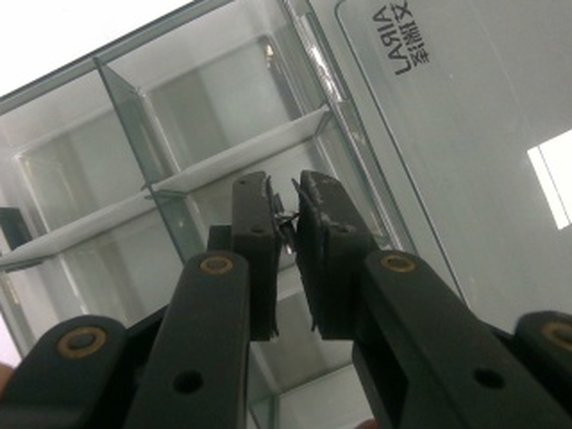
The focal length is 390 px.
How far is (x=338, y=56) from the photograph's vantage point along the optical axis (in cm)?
15.0

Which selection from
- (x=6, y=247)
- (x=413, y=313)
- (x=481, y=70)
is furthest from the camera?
(x=481, y=70)

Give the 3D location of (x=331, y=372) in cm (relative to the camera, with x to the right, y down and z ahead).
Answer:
(1.9, 6.8, 16.8)

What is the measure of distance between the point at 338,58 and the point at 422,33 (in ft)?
0.130

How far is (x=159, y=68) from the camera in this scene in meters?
0.160

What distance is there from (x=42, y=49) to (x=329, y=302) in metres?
0.165

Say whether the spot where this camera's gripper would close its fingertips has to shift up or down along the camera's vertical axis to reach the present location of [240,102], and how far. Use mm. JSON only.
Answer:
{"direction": "up", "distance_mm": 53}

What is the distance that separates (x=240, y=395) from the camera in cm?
4.8

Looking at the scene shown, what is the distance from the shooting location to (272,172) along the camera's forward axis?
164mm

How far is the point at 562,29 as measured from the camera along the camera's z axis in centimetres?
16.3

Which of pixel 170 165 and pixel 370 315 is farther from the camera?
pixel 170 165

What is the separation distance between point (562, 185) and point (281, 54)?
12.6 centimetres

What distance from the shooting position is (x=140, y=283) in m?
0.165

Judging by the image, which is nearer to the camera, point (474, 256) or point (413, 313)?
point (413, 313)

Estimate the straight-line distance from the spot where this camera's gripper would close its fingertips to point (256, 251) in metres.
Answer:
0.033

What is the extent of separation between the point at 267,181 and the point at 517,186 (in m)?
0.110

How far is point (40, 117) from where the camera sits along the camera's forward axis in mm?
161

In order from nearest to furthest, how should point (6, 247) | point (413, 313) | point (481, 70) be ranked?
point (413, 313), point (6, 247), point (481, 70)

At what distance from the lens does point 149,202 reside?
138 mm

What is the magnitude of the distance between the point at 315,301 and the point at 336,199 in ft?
0.085

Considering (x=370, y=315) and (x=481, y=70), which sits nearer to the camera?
(x=370, y=315)

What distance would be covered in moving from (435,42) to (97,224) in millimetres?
150

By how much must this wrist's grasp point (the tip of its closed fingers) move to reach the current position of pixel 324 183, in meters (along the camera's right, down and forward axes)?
(0.010, -0.015, -0.008)

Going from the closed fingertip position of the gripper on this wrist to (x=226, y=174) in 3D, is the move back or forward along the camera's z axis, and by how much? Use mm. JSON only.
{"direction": "forward", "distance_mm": 47}

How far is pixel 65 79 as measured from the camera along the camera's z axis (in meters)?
0.125

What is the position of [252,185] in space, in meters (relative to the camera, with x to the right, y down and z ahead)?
(-0.009, -0.008, 0.106)

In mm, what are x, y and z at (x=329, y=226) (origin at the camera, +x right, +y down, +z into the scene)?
(9, 2, 84)
